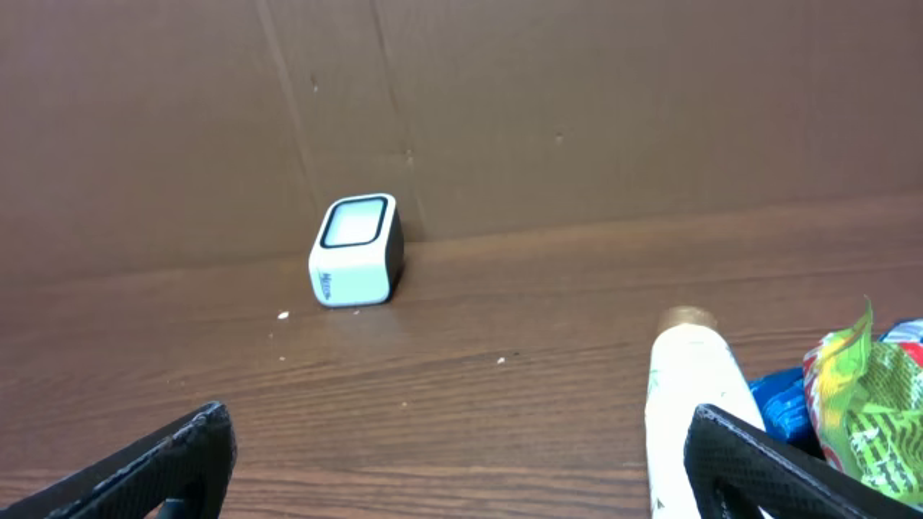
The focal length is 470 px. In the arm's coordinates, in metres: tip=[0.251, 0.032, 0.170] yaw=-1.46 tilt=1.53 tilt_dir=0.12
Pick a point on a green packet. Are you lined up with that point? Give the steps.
Green packet: pixel (863, 372)
Spot straight below the gripper: below the picture
Gap right in the picture ≈ 0.182 m
Gap up in the picture ≈ 0.112 m
Picture right, in the arm's axes = (cos(yaw), sin(yaw)) = (cos(-1.46), sin(-1.46)) = (0.111, -0.994)
Picture up, in the arm's axes = (-sin(yaw), cos(yaw)) = (0.994, 0.111)
Move = gap right · picture right + gap up · picture up = 0.182 · (0.111, -0.994) + 0.112 · (0.994, 0.111) = (0.132, -0.168) m
Goal = tip + move = (0.251, 0.032) + (0.132, -0.168) = (0.383, -0.136) m
Length of the move = √(0.132² + (-0.168)²) = 0.214 m
Lined up (within 0.02 m)? 0.214 ≥ 0.02, so no
